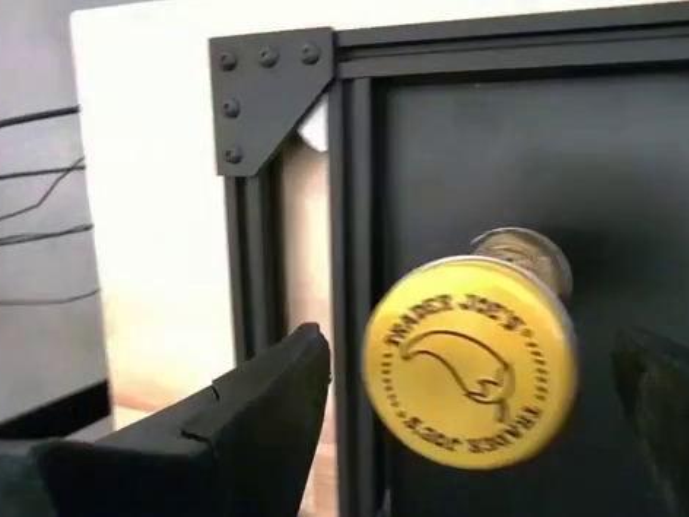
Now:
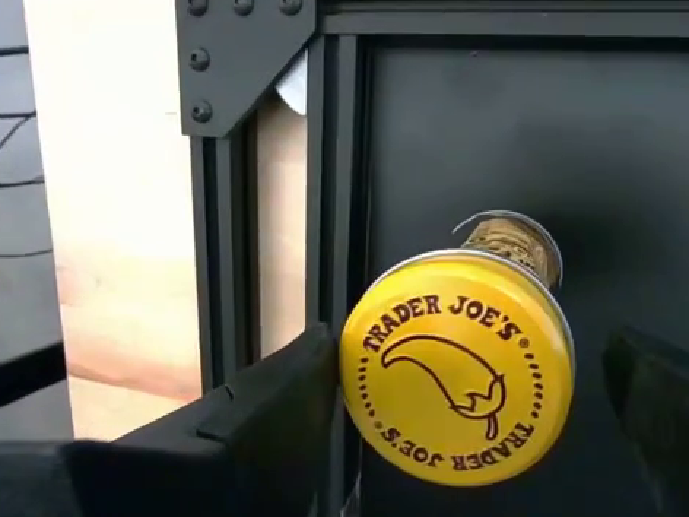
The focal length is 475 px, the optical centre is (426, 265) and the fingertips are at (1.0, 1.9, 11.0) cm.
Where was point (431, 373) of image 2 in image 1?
[446, 363]
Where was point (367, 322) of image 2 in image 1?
[387, 321]
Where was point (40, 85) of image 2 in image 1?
[93, 141]
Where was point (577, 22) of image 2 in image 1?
[569, 55]
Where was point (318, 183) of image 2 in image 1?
[340, 212]
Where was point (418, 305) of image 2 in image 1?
[432, 304]
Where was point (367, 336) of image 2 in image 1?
[388, 334]
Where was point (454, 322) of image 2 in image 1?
[465, 317]
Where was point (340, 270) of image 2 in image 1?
[363, 291]
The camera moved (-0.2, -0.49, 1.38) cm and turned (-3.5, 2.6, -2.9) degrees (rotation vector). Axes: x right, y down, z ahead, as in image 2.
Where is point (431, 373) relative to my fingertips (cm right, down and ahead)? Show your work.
Match in image 1: (446, 363)
Lens distortion: small
Without the rotation = (446, 363) rotated by (3.5, -2.6, 2.9) degrees = (420, 333)
Parallax in y = 333 - 373 = -40 px
Pixels from centre = 333 - 265 = 68 px
Depth = (focal length × move down - pixels from centre × move ahead) / parallax = (475 × (-0.49) - 68 × 1.38) / (-40) = (-232.75 - 93.84) / (-40) = -326.59 / (-40) = 8.2 cm
Right of the camera = (x - centre x) × depth / focal length = (431 - 426) × 8.2 / 475 = 0.1 cm
Down from the camera = (y - centre y) × depth / focal length = (373 - 265) × 8.2 / 475 = 1.9 cm
Offset = (right, down, depth) - fingertips = (0.1, 1.9, 8.2) - (1.0, 1.9, 11.0) = (-0.9, 0.0, -2.8) cm
Between the fingers? maybe
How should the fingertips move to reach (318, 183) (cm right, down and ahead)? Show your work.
Match in image 1: (340, 212)
Lens distortion: small
Without the rotation = (340, 212) rotated by (3.5, -2.6, 2.9) degrees = (320, 177)
Parallax in y = 177 - 183 = -6 px, too small to triangulate
Depth by eye ≈ 18.8 cm
Right of the camera = (x - centre x) × depth / focal length = (318 - 426) × 18.8 / 475 = -4.3 cm
Down from the camera = (y - centre y) × depth / focal length = (183 - 265) × 18.8 / 475 = -3.2 cm
Offset = (right, down, depth) - fingertips = (-4.3, -3.2, 18.8) - (1.0, 1.9, 11.0) = (-5.3, -5.1, 7.8) cm
Between the fingers? no
